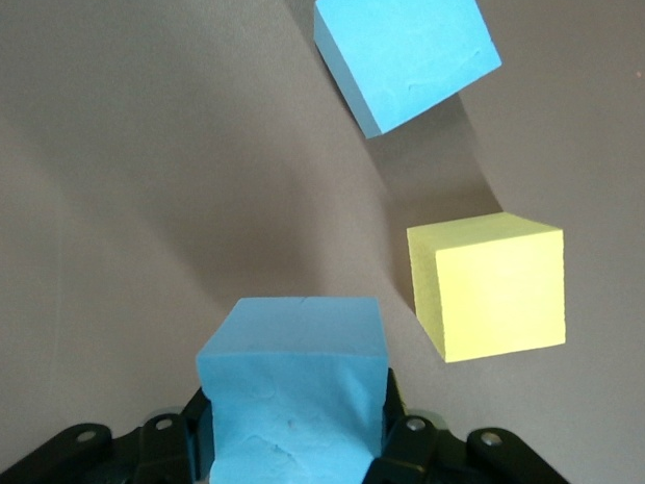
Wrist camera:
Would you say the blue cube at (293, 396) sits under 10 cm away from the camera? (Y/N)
N
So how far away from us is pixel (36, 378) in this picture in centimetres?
26.3
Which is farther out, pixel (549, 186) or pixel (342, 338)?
pixel (549, 186)
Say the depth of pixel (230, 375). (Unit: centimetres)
12.7
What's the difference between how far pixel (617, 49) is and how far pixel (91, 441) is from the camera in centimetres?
12.4
